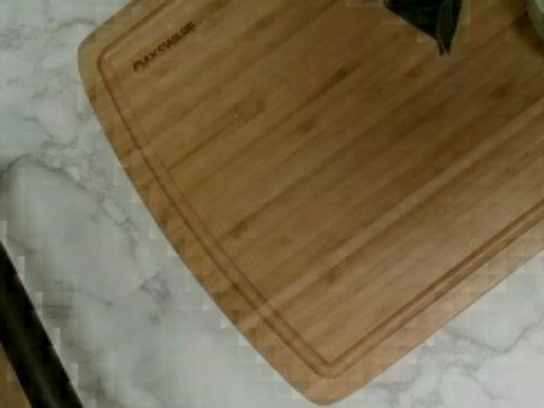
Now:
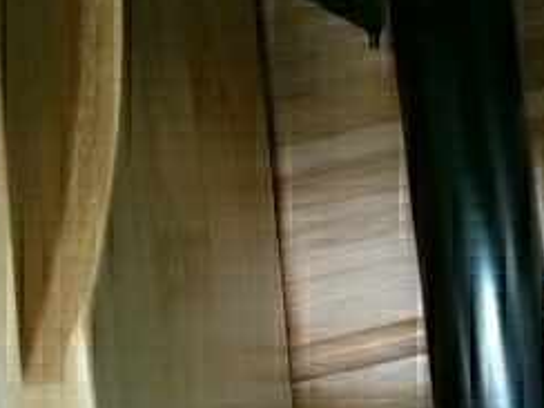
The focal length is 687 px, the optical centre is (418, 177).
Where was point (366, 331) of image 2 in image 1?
[418, 296]
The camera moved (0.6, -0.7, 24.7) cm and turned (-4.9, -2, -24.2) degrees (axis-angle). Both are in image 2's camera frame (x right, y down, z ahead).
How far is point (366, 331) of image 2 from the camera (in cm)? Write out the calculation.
Match in image 1: (418, 296)
Lens distortion: small
With the camera's turn undone = (418, 296) rotated by (4.9, 2, 24.2) degrees = (405, 233)
Parallax in y = 233 - 331 = -98 px
Pixels from centre = 233 - 177 = 56 px
Depth = (focal length × move down - pixels from centre × move ahead) / parallax = (687 × (-0.7) - 56 × 24.7) / (-98) = (-480.9 - 1383.2) / (-98) = -1864.1 / (-98) = 19.0 cm
